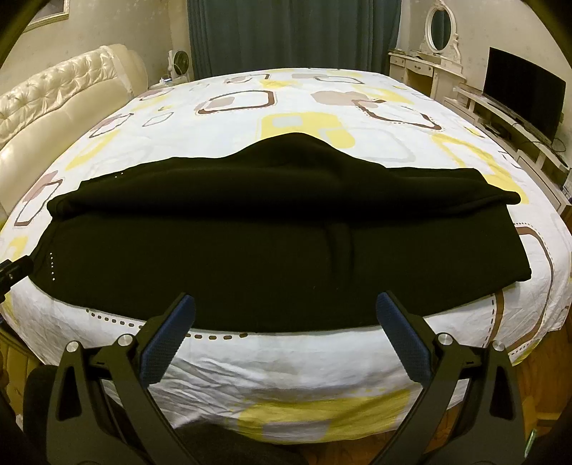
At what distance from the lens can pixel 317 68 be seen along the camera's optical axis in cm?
121.9

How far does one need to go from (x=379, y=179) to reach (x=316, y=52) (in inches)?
114.80

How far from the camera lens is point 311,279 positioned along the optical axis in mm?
181

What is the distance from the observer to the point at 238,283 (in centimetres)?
18.1

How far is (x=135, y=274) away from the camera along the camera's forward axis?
18.5cm

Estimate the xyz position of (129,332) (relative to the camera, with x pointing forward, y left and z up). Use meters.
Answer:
(0.149, 0.145, -0.094)

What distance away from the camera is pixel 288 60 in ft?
7.108

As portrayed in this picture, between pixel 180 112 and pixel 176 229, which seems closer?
pixel 176 229

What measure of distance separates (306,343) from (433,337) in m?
0.104

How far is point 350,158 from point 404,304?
0.156 m

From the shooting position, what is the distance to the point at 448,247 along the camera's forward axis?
19.3 cm

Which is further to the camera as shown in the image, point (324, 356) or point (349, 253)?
point (349, 253)

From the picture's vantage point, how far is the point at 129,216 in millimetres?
238

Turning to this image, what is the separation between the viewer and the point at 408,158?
331mm

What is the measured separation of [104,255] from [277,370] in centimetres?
23.2

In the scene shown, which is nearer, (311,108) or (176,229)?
(176,229)

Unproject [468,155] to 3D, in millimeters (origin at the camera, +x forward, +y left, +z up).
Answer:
(358, -421, 175)
